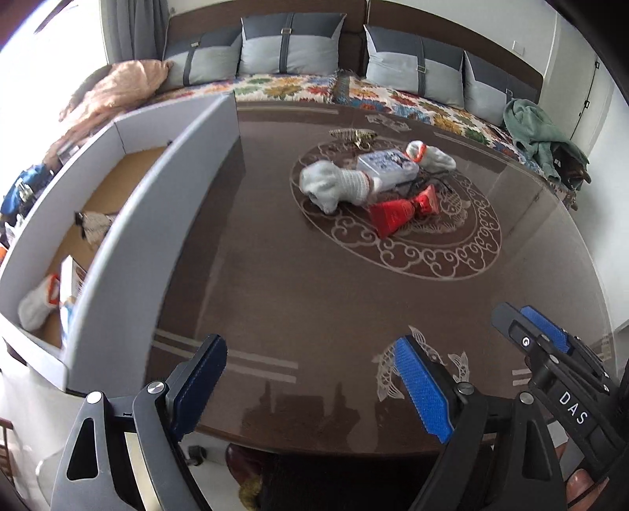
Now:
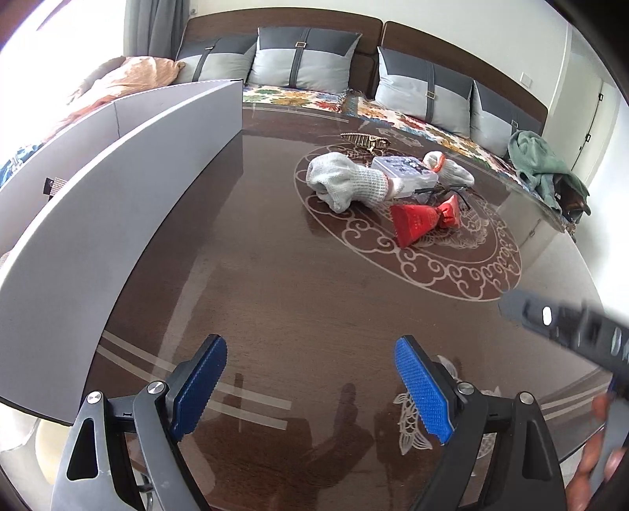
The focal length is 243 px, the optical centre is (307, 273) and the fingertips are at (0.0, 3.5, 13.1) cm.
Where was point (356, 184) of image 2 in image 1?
[341, 188]
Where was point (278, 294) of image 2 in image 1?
[282, 286]
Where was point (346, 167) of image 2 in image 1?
[331, 174]
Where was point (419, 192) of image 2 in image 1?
[400, 186]
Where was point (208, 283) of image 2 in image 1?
[229, 280]
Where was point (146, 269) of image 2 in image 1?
[179, 274]
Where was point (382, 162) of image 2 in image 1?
[365, 161]
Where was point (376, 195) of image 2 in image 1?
[358, 196]
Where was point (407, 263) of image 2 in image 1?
[386, 251]
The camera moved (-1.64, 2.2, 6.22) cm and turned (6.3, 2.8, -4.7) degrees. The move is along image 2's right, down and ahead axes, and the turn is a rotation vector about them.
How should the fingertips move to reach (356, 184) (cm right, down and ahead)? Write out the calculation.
Match in image 1: (341, 188)
Lens distortion: small
Corrected for the turn = (341, 188) rotated by (-6.3, -2.8, 4.7) degrees = (334, 220)
Shift in y = 220 - 184 = 36 px
Pixels from centre = 220 - 273 = -53 px
Depth = (focal length * move down - pixels from centre * move ahead) / shift = (243 * 2.2 - (-53) * 6.22) / 36 = (534.6 - (-329.66)) / 36 = 864.26 / 36 = 24.0 cm
Right of the camera: about 5.2 cm
Down from the camera: about -9.4 cm
Offset = (right, down, depth) - fingertips = (5.2, -9.4, 24.0) - (0.0, 3.5, 13.1) = (5.2, -12.9, 10.9) cm
Between the fingers? no
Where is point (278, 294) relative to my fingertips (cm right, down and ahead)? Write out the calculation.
Match in image 1: (282, 286)
Lens distortion: small
Corrected for the turn = (282, 286) rotated by (-6.3, -2.8, 4.7) degrees = (267, 311)
Shift in y = 311 - 294 = 17 px
Pixels from centre = 311 - 273 = 38 px
Depth = (focal length * move down - pixels from centre * move ahead) / shift = (243 * 2.2 - 38 * 6.22) / 17 = (534.6 - 236.36) / 17 = 298.24 / 17 = 17.5 cm
Right of the camera = (x - centre x) * depth / focal length = (278 - 307) * 17.5 / 243 = -2.1 cm
Down from the camera = (y - centre y) * depth / focal length = (294 - 273) * 17.5 / 243 = 1.5 cm
Offset = (right, down, depth) - fingertips = (-2.1, 1.5, 17.5) - (0.0, 3.5, 13.1) = (-2.1, -2.0, 4.4) cm
Between the fingers? no
